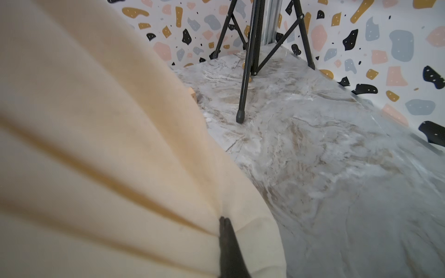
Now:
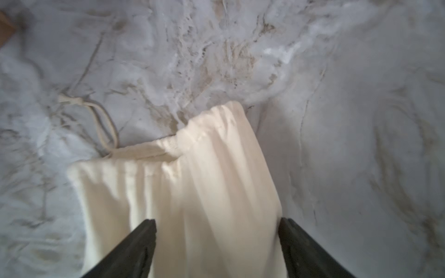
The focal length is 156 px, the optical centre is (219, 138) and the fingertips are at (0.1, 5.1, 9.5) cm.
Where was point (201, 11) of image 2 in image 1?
[286, 145]
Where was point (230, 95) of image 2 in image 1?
[299, 188]
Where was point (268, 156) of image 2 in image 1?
[323, 233]
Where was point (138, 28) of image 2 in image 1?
[254, 143]
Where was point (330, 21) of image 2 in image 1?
[358, 169]
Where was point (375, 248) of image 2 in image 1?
out of view
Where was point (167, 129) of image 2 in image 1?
[261, 194]
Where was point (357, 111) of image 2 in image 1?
[385, 225]
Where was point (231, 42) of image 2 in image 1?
[301, 162]
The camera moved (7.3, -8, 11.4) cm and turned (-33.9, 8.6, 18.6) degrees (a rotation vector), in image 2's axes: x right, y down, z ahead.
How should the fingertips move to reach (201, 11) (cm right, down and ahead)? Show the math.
Match in image 1: (286, 145)
Lens distortion: small
Without the rotation = (286, 145) rotated by (33.9, -8.6, -18.6) degrees = (252, 24)
Shift in x = 252 − 201 = 51 px
Pixels from centre = 252 − 219 = 33 px
Depth = (focal length × move right − pixels from centre × move ahead) / shift = (156 × 7.3 − 33 × 11.4) / 51 = (1138.8 − 376.2) / 51 = 762.6 / 51 = 15.0 cm
Right of the camera ≈ -1.7 cm
Down from the camera ≈ -11.4 cm
Offset = (right, down, depth) − fingertips = (-1.7, -11.4, 15.0) − (0.1, 5.1, 9.5) = (-1.8, -16.5, 5.5) cm
Between the fingers? no
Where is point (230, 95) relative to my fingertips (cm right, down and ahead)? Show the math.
Match in image 1: (299, 188)
Lens distortion: small
Without the rotation = (299, 188) rotated by (33.9, -8.6, -18.6) degrees = (270, 70)
Shift in x = 270 − 230 = 40 px
Pixels from centre = 270 − 219 = 51 px
Depth = (focal length × move right − pixels from centre × move ahead) / shift = (156 × 7.3 − 51 × 11.4) / 40 = (1138.8 − 581.4) / 40 = 557.4 / 40 = 13.9 cm
Right of the camera ≈ 1.0 cm
Down from the camera ≈ -3.5 cm
Offset = (right, down, depth) − fingertips = (1.0, -3.5, 13.9) − (0.1, 5.1, 9.5) = (0.9, -8.6, 4.4) cm
Between the fingers? no
